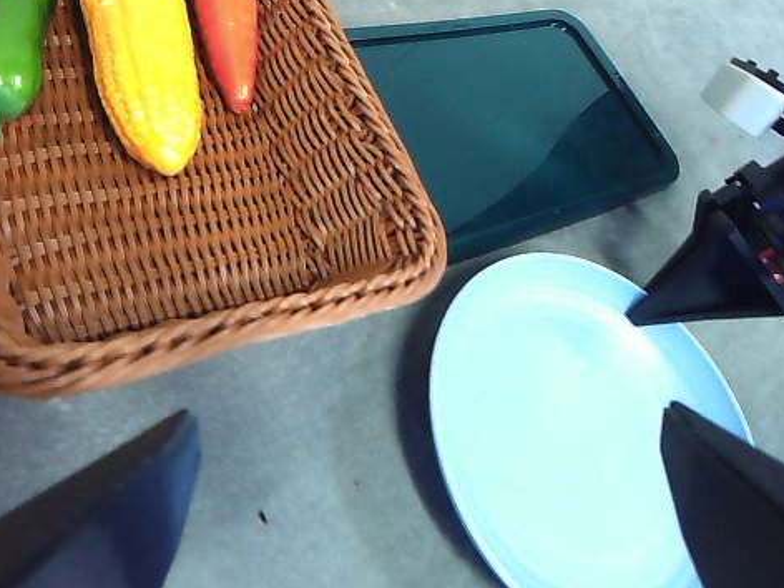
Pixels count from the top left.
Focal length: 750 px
[request] To get the green pepper at (0, 37) centred in the shot as soon as possible, should the camera turn left or right?
[reply] left
[request] From the camera's view, to which side is the gripper displaced from the corn, right or left?
[reply] right
[request] Were the corn moved across to the gripper's other side, would it appear right of the gripper in the image?
[reply] yes
